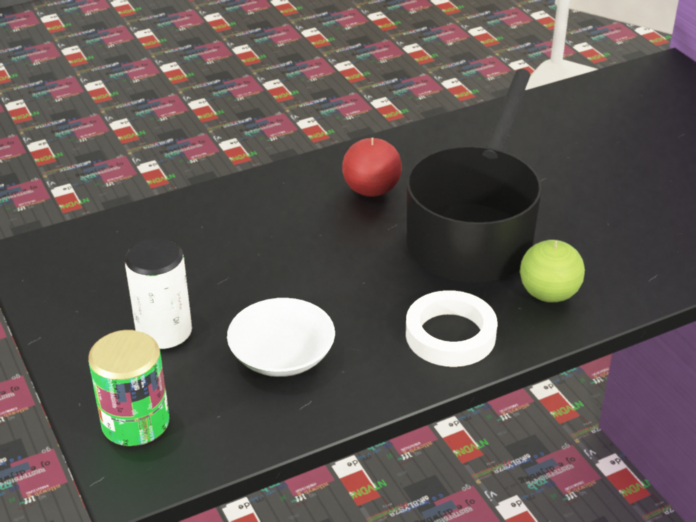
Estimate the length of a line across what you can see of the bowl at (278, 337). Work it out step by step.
Real size ≈ 12.3 cm
Opposite edges: (228, 337), (333, 337)
Size in the image = 333 − 228 = 105 px
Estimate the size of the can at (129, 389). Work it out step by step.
Real size ≈ 12.7 cm
Opposite edges: (119, 330), (140, 445)
Size in the image = √((140 − 119)² + (445 − 330)²) = 117 px
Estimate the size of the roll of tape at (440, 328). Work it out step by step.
Real size ≈ 10.6 cm
Opposite edges: (406, 328), (496, 328)
Size in the image = 496 − 406 = 90 px
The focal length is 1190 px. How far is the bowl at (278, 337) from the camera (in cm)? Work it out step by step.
Distance from the camera = focal length × real size ÷ size in the image = 1190 × 12.3 ÷ 105 = 139.4 cm
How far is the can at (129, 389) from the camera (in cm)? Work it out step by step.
Distance from the camera = focal length × real size ÷ size in the image = 1190 × 12.7 ÷ 117 = 129.2 cm
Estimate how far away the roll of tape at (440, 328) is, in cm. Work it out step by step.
Distance from the camera = focal length × real size ÷ size in the image = 1190 × 10.6 ÷ 90 = 140.2 cm
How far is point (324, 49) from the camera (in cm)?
383.0
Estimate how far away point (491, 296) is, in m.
1.487
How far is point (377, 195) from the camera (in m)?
1.634
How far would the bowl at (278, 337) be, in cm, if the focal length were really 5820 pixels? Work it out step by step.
Distance from the camera = focal length × real size ÷ size in the image = 5820 × 12.3 ÷ 105 = 681.8 cm
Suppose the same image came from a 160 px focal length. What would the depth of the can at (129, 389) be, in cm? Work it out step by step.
Distance from the camera = focal length × real size ÷ size in the image = 160 × 12.7 ÷ 117 = 17.4 cm
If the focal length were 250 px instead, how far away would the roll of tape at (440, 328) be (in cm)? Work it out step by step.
Distance from the camera = focal length × real size ÷ size in the image = 250 × 10.6 ÷ 90 = 29.4 cm
